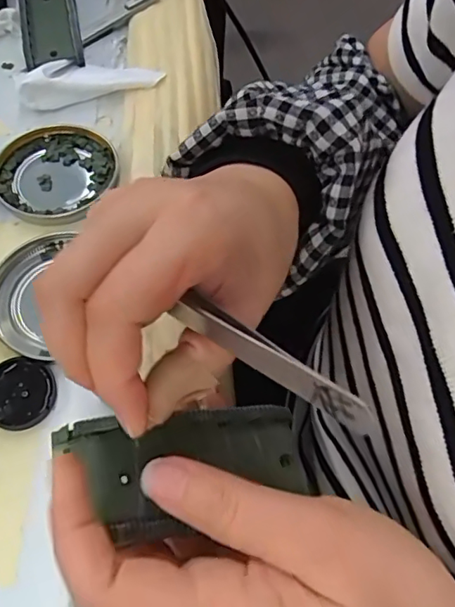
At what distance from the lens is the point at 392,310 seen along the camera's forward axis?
23.1cm

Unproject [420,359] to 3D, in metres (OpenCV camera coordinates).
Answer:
(0.072, 0.020, 0.215)

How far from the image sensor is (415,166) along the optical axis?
0.23 metres

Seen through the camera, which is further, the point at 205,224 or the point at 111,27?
the point at 111,27

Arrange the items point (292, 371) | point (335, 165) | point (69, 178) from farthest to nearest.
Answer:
point (69, 178) → point (335, 165) → point (292, 371)

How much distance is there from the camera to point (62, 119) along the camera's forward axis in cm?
37.2

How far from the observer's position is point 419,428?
0.697ft

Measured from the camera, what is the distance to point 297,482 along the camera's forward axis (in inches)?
8.87

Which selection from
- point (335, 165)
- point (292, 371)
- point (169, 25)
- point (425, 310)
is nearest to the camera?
point (292, 371)

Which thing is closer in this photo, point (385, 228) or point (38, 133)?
point (385, 228)

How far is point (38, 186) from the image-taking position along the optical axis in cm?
32.8

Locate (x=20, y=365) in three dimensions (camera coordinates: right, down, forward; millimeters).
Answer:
(-105, 31, 266)

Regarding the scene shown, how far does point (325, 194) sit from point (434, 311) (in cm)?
7.0

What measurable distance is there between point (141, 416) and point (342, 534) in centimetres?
6.9

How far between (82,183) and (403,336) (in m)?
0.21

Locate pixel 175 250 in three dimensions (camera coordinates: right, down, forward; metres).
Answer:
(-0.016, -0.017, 0.163)

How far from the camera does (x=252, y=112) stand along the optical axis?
237 mm

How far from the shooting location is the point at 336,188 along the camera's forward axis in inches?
9.31

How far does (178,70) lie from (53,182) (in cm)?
13.3

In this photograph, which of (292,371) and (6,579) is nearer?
(292,371)

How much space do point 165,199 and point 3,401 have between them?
0.491ft

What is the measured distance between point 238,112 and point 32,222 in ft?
0.49

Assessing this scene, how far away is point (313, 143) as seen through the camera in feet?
0.76
